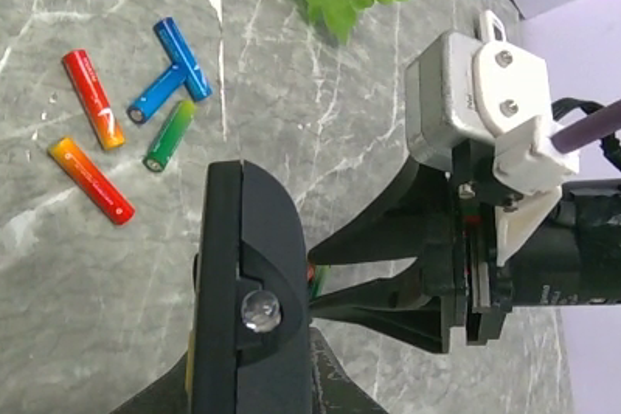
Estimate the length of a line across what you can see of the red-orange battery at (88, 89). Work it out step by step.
True size ≈ 4.3 cm
Endpoints: (71, 52), (116, 146)
Size in the image = √((116 - 71)² + (146 - 52)²) = 104 px
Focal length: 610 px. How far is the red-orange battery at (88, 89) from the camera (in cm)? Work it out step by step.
Distance from the camera = focal length × true size / size in the image = 610 × 4.3 / 104 = 25.2 cm
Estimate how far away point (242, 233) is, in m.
0.08
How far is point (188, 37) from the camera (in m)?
0.33
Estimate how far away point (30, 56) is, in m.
0.25
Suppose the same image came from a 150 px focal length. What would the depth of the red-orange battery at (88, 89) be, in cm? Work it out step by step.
Distance from the camera = focal length × true size / size in the image = 150 × 4.3 / 104 = 6.2 cm
